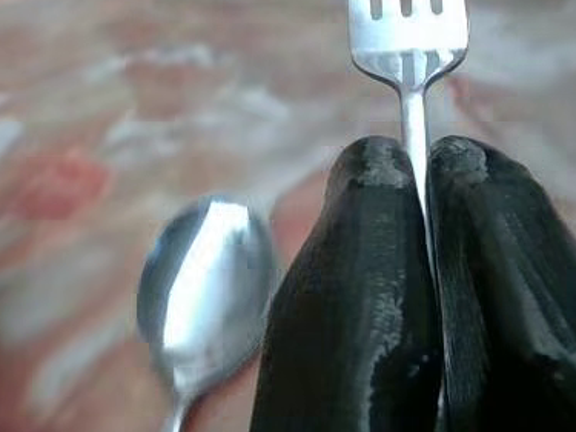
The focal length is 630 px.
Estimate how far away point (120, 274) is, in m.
0.186
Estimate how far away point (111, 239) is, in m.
0.198
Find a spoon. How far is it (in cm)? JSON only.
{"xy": [209, 271], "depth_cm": 15.7}
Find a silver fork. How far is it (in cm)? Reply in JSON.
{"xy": [401, 49], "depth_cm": 11.9}
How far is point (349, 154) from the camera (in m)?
0.097
